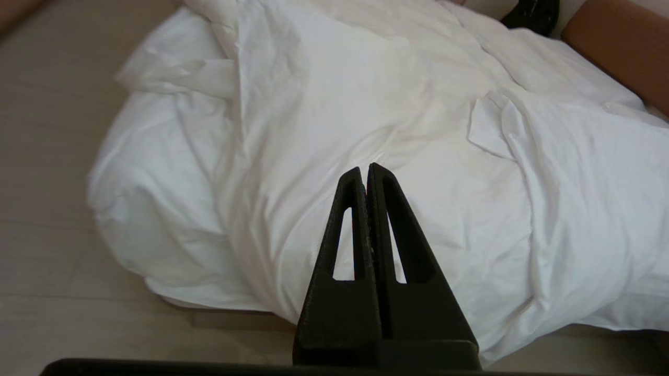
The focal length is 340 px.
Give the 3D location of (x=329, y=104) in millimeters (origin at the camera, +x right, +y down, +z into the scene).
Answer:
(-9, -127, 493)

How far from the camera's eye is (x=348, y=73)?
523mm

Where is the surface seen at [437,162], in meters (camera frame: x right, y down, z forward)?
(0.196, -0.057, 0.649)

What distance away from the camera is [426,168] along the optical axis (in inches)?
24.64

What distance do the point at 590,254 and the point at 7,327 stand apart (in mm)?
1254

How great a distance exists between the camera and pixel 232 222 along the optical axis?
51.1cm

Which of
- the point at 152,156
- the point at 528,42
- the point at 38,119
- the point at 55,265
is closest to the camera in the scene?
the point at 152,156

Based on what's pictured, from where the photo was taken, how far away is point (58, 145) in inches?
43.41

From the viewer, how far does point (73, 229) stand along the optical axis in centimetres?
94.0

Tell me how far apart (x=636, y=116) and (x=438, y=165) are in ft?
4.703

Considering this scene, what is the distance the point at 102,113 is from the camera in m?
1.268

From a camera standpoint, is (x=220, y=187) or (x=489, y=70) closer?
(x=220, y=187)

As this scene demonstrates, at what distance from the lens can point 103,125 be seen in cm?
122.6

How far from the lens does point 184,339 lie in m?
0.852

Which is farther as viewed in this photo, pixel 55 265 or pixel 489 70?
pixel 489 70

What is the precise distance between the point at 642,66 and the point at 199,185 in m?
2.226

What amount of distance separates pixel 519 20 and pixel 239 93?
2.419 m

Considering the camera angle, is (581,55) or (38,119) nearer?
(38,119)

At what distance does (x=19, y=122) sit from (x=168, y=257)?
0.992 metres

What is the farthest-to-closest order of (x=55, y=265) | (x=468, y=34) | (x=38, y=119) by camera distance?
1. (x=468, y=34)
2. (x=38, y=119)
3. (x=55, y=265)

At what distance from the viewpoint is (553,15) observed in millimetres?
2224

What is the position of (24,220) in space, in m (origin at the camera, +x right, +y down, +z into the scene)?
(-0.844, 0.077, 0.911)

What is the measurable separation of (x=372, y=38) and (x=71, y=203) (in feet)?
3.220
